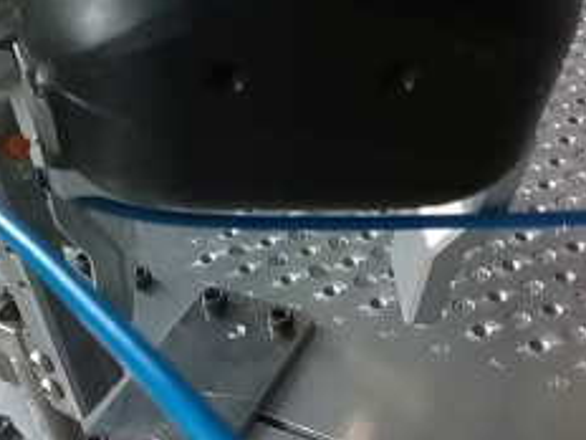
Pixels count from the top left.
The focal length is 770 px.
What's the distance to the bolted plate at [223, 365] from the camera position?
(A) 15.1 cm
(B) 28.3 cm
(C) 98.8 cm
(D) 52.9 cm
B
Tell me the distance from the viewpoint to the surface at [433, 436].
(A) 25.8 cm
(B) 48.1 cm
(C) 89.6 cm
A
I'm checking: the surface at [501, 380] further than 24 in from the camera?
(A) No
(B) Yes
A
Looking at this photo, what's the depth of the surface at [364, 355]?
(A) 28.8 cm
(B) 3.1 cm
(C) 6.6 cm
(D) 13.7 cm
A
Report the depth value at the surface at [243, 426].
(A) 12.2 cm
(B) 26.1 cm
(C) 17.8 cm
B
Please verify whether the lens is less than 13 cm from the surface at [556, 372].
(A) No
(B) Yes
A
